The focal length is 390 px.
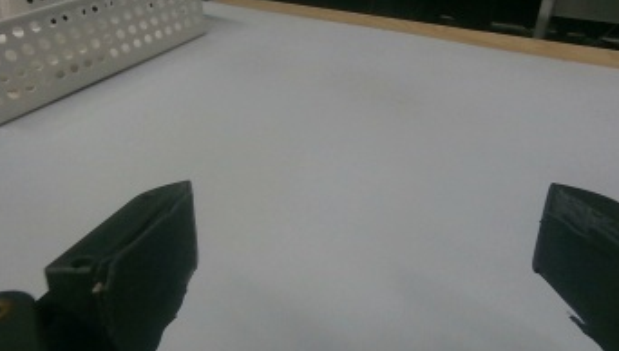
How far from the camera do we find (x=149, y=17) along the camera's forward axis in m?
0.45

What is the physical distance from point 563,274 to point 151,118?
0.34 meters

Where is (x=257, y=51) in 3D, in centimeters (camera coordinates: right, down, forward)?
(-5.9, -14.3, 45.7)

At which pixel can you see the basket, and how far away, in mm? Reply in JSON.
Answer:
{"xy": [78, 37], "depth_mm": 395}

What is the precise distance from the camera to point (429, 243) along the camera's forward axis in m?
0.21

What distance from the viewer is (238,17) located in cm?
55.6

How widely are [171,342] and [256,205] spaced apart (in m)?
0.09

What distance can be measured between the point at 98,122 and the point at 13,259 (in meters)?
0.16

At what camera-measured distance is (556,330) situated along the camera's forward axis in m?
0.17

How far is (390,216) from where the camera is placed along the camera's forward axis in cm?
23.2

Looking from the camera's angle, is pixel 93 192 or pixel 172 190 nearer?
pixel 172 190

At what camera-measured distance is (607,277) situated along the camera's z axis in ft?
0.22

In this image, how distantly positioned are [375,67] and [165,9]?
0.25m

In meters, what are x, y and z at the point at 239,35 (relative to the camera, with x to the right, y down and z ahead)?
(-0.087, -0.177, 0.503)

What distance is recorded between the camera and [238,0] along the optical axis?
648 millimetres

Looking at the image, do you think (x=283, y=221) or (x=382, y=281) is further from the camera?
(x=283, y=221)

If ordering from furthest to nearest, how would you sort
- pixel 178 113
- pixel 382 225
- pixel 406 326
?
pixel 178 113 > pixel 382 225 > pixel 406 326

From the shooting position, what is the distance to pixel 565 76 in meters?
0.35
